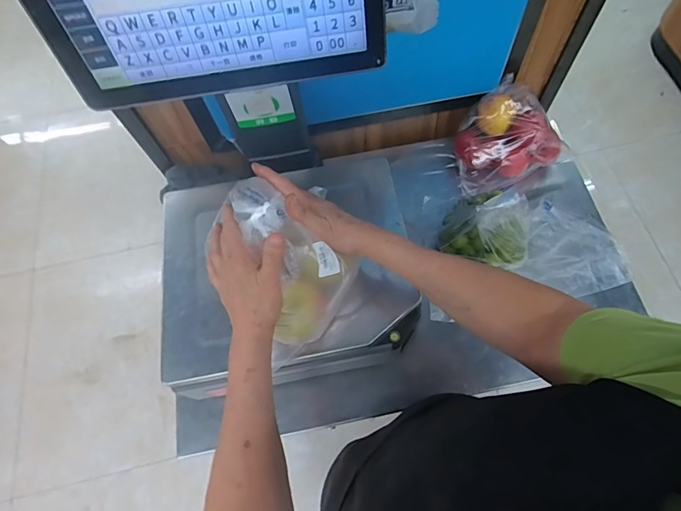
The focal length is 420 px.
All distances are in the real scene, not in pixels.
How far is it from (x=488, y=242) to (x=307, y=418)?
0.393m

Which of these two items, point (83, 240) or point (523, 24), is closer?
point (523, 24)

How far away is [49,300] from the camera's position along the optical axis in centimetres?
163.6

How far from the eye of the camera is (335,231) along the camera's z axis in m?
0.465

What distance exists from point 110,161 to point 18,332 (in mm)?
757

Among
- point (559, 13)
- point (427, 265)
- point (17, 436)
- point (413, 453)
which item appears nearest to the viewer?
point (413, 453)

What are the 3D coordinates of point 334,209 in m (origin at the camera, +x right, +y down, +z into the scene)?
(-0.006, -0.053, 0.484)

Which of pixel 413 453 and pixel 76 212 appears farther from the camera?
pixel 76 212

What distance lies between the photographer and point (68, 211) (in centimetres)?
178.5

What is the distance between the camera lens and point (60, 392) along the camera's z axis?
4.891 ft

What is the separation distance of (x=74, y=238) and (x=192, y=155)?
4.009 feet

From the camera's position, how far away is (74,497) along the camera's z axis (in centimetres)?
137.2

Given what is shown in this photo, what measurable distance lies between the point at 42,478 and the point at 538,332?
1648 millimetres

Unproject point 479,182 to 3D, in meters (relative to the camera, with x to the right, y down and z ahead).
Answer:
(0.266, -0.138, 0.770)

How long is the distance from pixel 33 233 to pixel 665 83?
2665mm

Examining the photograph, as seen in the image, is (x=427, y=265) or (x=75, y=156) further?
(x=75, y=156)

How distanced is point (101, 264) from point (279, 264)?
150.3 cm

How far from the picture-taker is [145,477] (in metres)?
1.370

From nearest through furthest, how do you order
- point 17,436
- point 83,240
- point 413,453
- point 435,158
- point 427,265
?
1. point 413,453
2. point 427,265
3. point 435,158
4. point 17,436
5. point 83,240

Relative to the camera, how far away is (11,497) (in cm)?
139.3

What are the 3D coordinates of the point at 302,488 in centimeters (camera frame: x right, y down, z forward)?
(-11.8, 74.3, 134.5)

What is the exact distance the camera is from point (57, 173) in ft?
6.023

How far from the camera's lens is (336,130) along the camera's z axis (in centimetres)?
80.5
